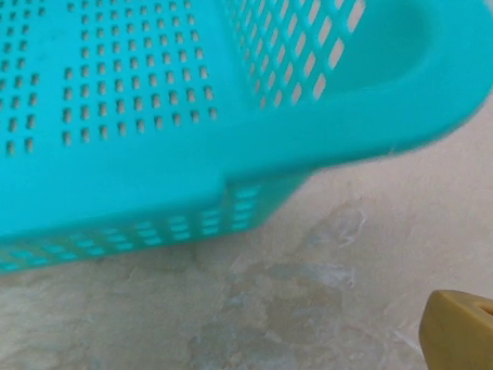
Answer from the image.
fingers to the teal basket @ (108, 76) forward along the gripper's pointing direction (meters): 0.153
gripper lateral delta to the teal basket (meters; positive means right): -0.053
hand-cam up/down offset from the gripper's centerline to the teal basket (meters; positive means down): -0.008
